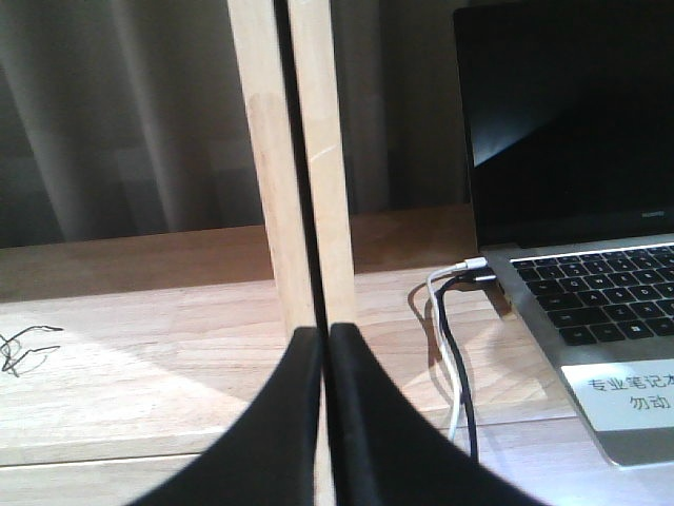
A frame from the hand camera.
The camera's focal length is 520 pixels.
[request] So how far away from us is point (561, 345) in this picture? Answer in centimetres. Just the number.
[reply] 34.1
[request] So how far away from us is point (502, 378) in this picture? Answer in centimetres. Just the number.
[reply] 33.7
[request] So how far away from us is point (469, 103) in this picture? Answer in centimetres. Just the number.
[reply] 46.7
